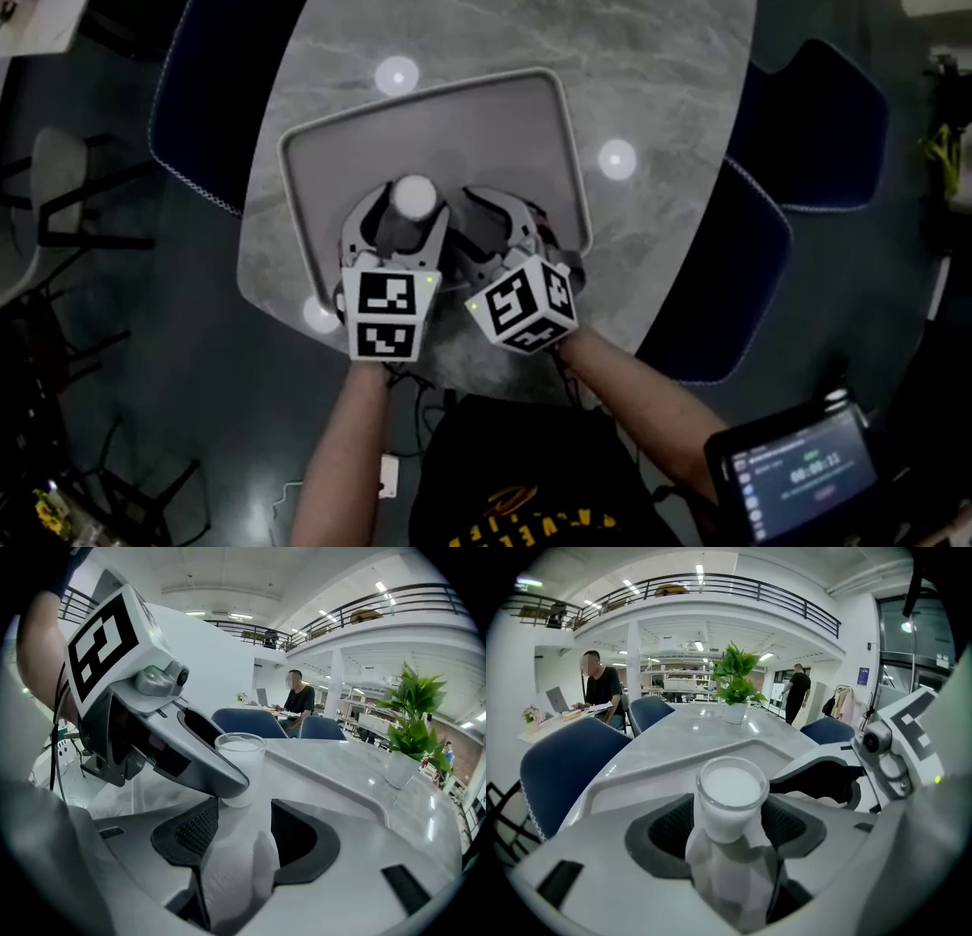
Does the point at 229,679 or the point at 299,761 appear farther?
the point at 229,679

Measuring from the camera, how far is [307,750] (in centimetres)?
35.9

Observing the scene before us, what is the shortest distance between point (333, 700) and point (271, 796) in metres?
3.040

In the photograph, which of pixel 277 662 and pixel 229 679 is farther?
pixel 277 662

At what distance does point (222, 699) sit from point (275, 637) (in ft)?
12.132

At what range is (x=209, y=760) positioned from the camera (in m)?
0.109

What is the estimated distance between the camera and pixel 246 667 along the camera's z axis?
254.9 centimetres

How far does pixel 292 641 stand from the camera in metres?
3.556

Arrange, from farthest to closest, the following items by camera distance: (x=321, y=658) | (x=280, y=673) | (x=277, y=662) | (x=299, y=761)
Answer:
(x=280, y=673), (x=277, y=662), (x=321, y=658), (x=299, y=761)

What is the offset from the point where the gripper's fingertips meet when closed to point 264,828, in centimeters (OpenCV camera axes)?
(3.3, 5.6, 1.6)

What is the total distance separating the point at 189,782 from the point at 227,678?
2.872 m

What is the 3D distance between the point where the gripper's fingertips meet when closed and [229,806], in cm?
6.0

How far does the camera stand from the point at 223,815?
0.449 ft

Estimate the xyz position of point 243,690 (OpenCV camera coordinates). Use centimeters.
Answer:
(-0.6, -130.5, 277.1)

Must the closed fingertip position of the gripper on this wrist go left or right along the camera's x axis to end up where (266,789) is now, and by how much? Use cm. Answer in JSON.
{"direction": "right", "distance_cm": 4.7}

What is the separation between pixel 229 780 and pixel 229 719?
1.316ft

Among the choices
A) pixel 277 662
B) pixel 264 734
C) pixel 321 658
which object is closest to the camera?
pixel 264 734

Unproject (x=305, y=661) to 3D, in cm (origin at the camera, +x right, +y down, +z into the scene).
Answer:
(229.0, -296.4, 342.7)

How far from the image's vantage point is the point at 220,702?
2721 millimetres

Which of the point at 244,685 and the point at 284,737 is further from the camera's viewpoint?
the point at 244,685

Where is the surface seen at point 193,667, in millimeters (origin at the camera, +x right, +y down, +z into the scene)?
(-1116, -1629, 2175)

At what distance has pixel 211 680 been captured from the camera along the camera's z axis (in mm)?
2410

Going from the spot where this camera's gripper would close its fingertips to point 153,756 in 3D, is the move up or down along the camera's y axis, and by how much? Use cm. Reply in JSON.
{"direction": "up", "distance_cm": 3.8}

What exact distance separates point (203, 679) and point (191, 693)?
44.6 centimetres

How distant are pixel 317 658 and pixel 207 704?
3692mm

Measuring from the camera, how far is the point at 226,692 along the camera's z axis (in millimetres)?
2656

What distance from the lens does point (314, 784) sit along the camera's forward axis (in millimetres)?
182
